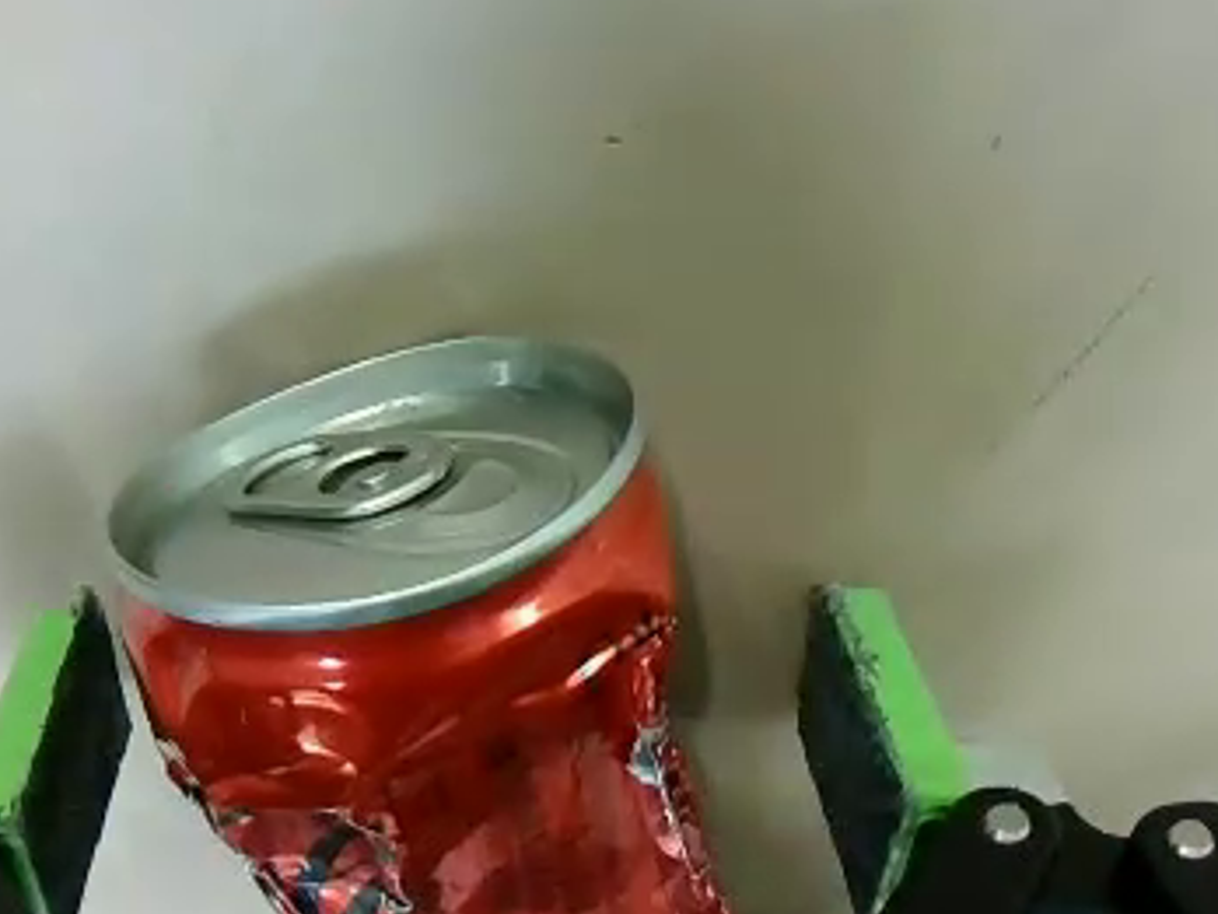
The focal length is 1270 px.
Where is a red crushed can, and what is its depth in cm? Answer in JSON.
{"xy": [404, 586], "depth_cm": 10.1}
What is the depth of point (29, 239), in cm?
13.9
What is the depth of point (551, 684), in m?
0.106
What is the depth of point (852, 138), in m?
0.128
